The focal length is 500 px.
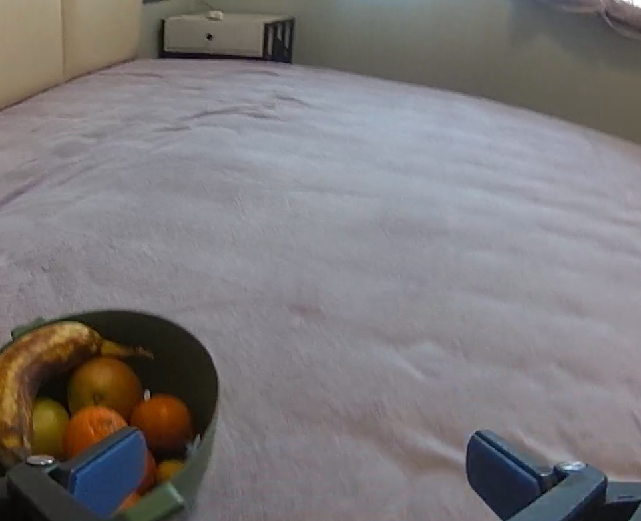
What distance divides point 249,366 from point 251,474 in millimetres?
112

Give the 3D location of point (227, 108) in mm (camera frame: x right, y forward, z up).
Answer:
(-213, 1119, 358)

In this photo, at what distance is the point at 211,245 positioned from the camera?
1.953 ft

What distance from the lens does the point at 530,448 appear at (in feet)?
1.20

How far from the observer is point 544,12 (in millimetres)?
1900

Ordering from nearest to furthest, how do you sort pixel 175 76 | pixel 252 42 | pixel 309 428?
pixel 309 428 → pixel 175 76 → pixel 252 42

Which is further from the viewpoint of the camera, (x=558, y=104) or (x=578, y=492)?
(x=558, y=104)

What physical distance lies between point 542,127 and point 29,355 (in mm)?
1369

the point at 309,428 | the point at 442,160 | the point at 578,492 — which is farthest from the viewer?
the point at 442,160

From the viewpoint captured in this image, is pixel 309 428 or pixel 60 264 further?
pixel 60 264

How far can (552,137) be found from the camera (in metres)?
1.22

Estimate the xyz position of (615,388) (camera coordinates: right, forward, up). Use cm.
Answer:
(29.9, 42.9, -12.1)

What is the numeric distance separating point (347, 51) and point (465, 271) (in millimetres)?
1900

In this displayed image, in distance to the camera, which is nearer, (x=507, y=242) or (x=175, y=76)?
(x=507, y=242)

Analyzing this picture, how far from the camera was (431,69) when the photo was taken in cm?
215.3

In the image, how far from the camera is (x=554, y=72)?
2.01 m

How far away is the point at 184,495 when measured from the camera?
0.831 feet

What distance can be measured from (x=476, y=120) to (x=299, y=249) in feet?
2.77

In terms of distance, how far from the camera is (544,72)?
2018mm

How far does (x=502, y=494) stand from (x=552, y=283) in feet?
1.79

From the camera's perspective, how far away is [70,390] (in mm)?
326

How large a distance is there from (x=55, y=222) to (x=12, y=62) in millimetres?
841

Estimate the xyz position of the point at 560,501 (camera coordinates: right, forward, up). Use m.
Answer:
(0.042, 0.071, -0.040)
